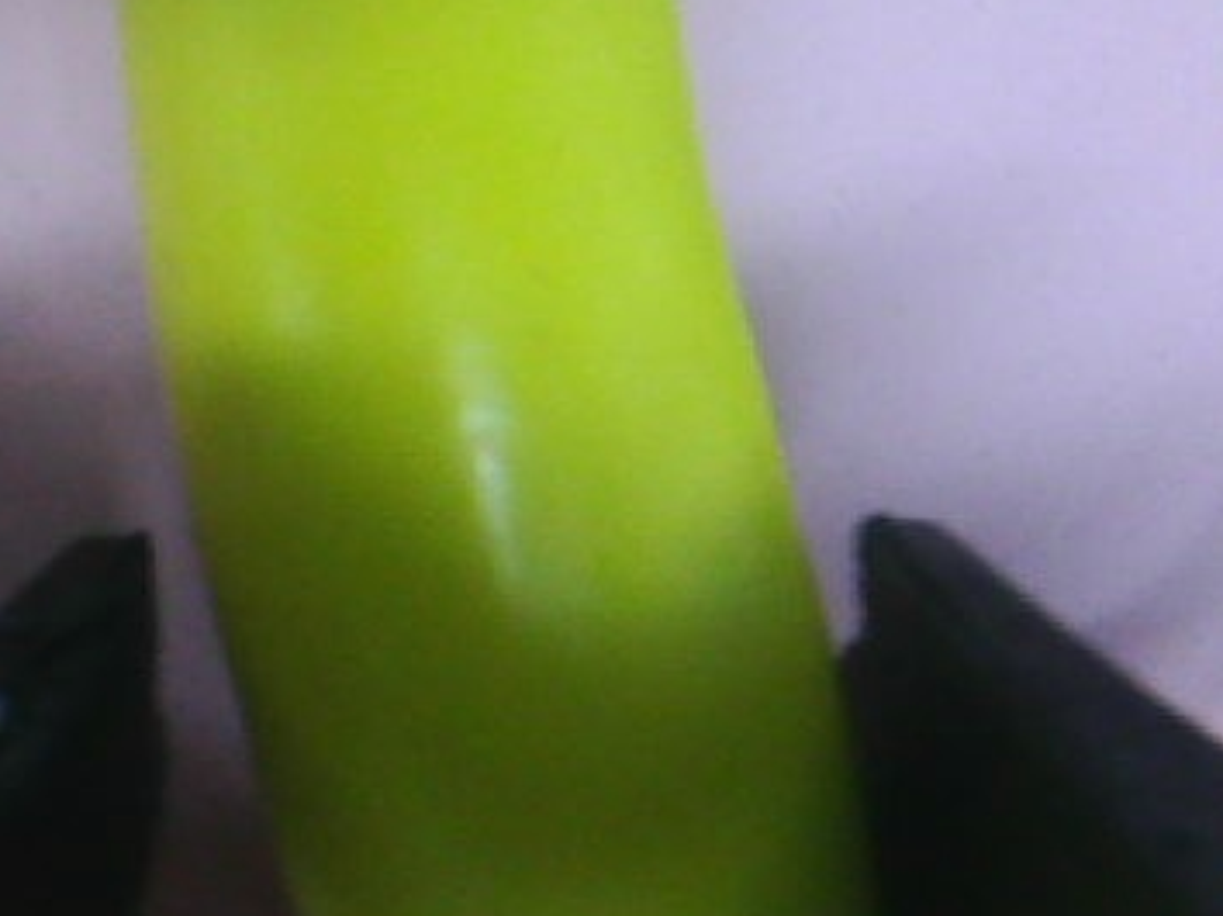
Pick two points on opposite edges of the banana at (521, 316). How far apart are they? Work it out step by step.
True size ~ 3.4 cm
Edge pixels: (171, 366), (732, 286)
Size in the image = sqrt((732 - 171)**2 + (366 - 286)**2) = 567 px
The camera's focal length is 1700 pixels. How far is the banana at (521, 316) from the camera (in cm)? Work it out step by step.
Depth = focal length * true size / size in the image = 1700 * 3.4 / 567 = 10.2 cm
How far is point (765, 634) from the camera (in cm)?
9.8
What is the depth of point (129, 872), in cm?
10.3
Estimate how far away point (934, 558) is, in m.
0.108
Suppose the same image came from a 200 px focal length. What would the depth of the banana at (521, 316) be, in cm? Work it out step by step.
Depth = focal length * true size / size in the image = 200 * 3.4 / 567 = 1.2 cm
